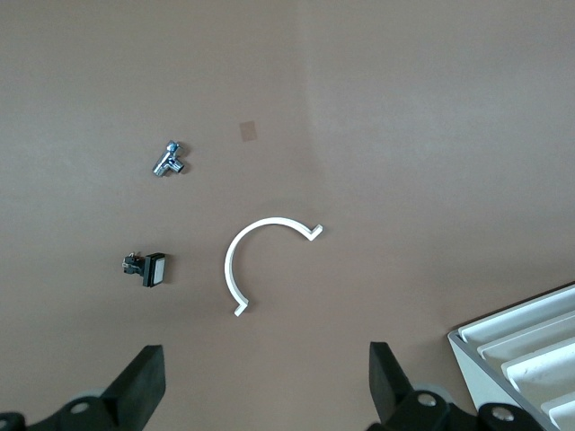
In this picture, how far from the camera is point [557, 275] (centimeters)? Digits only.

57.3

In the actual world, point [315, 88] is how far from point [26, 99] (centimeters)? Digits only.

46.3

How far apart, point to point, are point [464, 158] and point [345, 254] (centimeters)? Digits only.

24.5

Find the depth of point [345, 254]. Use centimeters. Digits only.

57.3

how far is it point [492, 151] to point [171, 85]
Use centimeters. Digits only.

52.4

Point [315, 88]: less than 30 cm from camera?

no

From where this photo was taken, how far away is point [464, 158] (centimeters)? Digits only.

55.6

